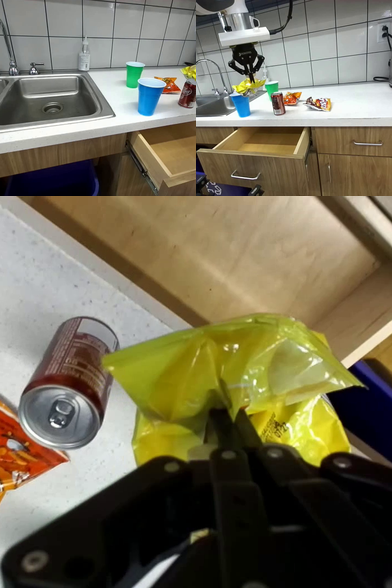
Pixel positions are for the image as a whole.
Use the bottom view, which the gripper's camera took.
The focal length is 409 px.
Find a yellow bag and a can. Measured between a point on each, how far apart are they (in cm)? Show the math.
Yellow bag: pixel (228, 366), depth ≈ 16.1 cm
Can: pixel (69, 387), depth ≈ 25.6 cm
Difference across the image ≈ 8.3 cm
Depth difference = 25.6 - 16.1 = 9.5 cm
Total distance = sqrt(difference across the image^2 + depth difference^2) = sqrt(8.3^2 + 9.5^2) = 12.6 cm
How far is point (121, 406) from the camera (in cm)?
39.1
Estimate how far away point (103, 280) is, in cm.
32.3
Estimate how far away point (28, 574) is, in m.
0.08
